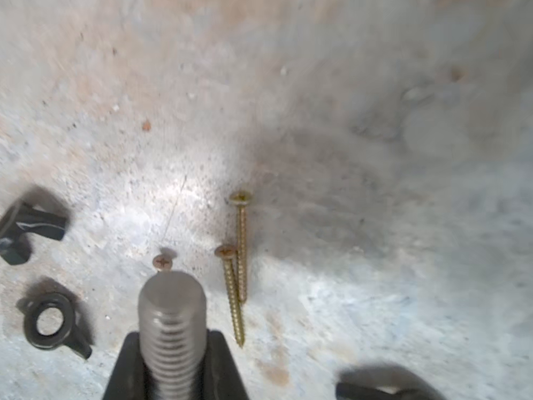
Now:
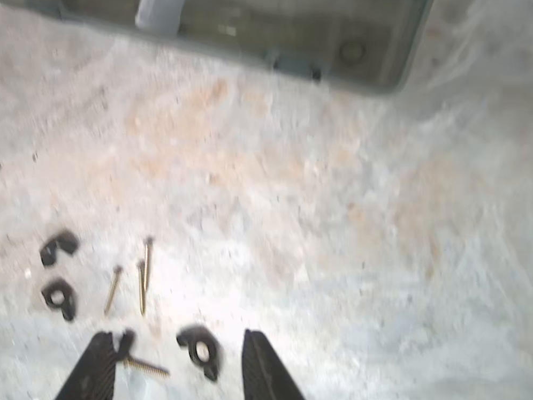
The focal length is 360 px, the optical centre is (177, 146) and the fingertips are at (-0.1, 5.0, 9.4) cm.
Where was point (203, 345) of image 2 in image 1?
out of view
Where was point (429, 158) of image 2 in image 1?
out of view
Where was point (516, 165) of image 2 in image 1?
out of view
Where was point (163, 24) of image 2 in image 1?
out of view
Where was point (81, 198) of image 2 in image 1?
[52, 116]
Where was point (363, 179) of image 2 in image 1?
out of view
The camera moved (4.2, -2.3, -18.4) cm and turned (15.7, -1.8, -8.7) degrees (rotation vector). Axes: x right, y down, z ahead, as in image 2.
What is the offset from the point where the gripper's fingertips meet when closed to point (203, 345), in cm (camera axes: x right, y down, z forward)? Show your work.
In image 1: out of view, so can't triangulate
Depth by eye ≈ 26.6 cm
Right of the camera ≈ 2.0 cm
Down from the camera ≈ 13.7 cm
From the fingertips = (right, down, depth) - fingertips = (2.0, 13.7, 26.6) - (-0.1, 5.0, 9.4) = (2.1, 8.7, 17.2) cm
Is that point where the fingertips would close? no
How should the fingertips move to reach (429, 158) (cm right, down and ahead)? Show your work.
In image 1: out of view, so can't triangulate
Depth by eye ≈ 21.5 cm
Right of the camera = (x - centre x) × depth / focal length = (429 - 177) × 21.5 / 360 = 15.1 cm
Down from the camera = (y - centre y) × depth / focal length = (158 - 146) × 21.5 / 360 = 0.7 cm
From the fingertips = (right, down, depth) - fingertips = (15.1, 0.7, 21.5) - (-0.1, 5.0, 9.4) = (15.2, -4.3, 12.1) cm
Is that point where the fingertips would close? no
